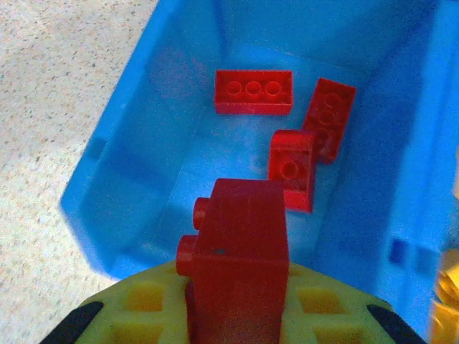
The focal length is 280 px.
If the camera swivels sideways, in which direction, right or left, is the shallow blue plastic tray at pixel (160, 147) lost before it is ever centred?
right
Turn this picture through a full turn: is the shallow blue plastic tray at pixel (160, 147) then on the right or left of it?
left
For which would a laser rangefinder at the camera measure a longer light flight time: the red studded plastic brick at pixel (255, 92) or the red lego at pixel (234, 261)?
the red studded plastic brick
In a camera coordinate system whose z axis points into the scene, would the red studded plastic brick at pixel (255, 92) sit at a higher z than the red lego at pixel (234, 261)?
yes
